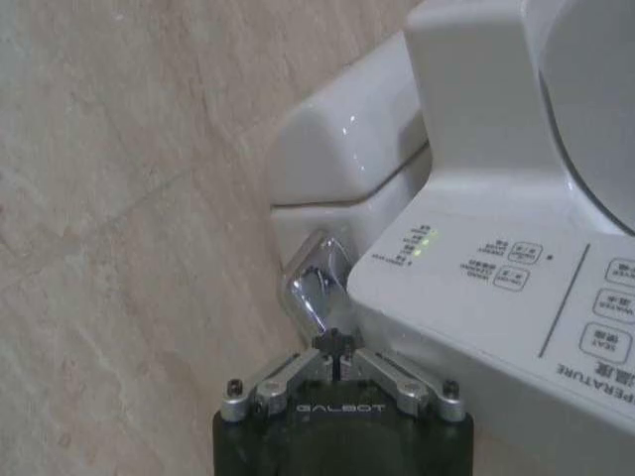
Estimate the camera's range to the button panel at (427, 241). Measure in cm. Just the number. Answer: 18
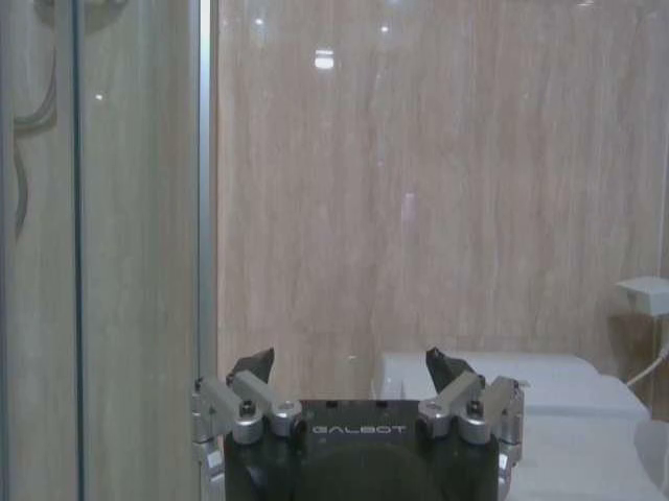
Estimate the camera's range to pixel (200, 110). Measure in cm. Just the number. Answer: 71
